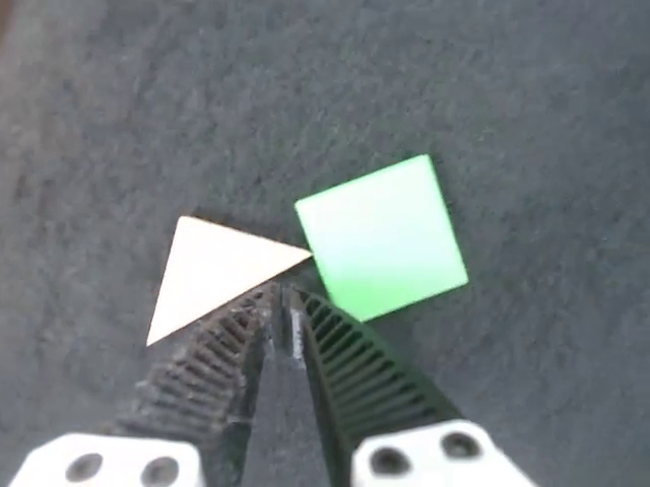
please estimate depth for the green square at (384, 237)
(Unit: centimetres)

11.9

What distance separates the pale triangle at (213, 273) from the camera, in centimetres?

12.3

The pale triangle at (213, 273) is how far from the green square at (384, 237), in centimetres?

4.6

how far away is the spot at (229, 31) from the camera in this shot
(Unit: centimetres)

10.6

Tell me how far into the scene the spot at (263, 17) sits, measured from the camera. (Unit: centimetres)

10.6

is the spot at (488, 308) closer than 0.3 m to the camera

Yep

